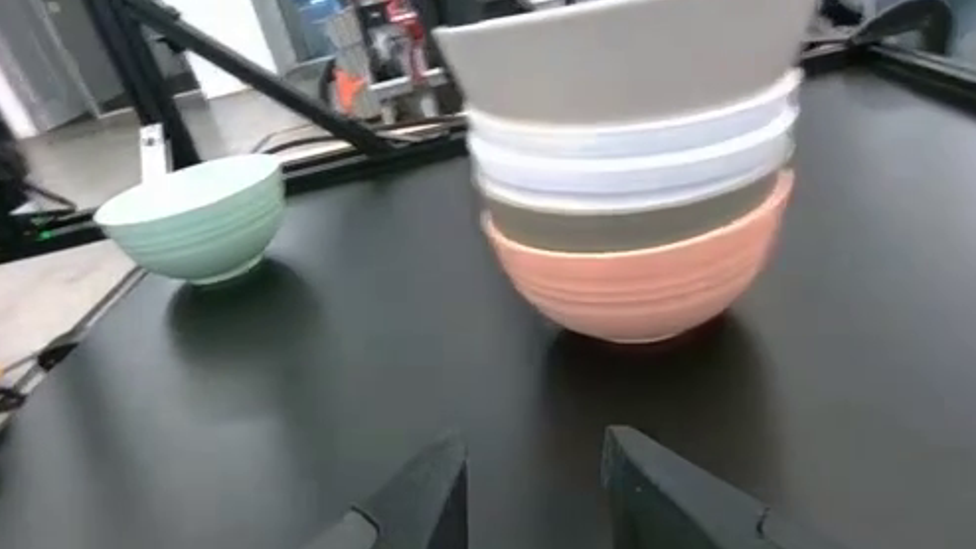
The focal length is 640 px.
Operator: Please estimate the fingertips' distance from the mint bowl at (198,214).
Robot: I estimate 0.439 m.
